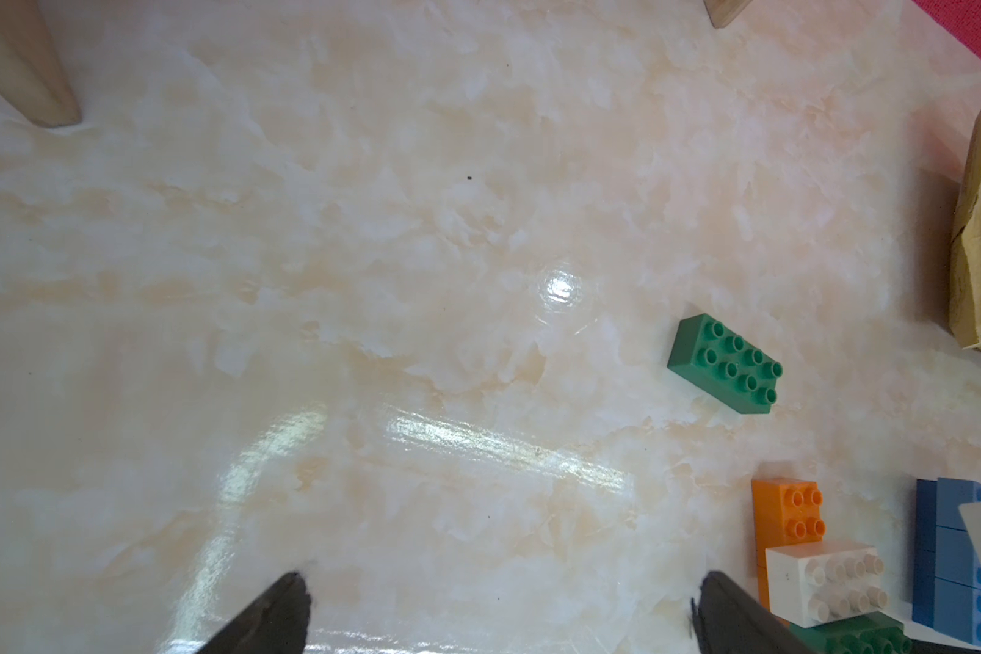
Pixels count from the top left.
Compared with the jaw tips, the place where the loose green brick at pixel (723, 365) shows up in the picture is higher.
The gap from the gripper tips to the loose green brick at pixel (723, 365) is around 8 inches.
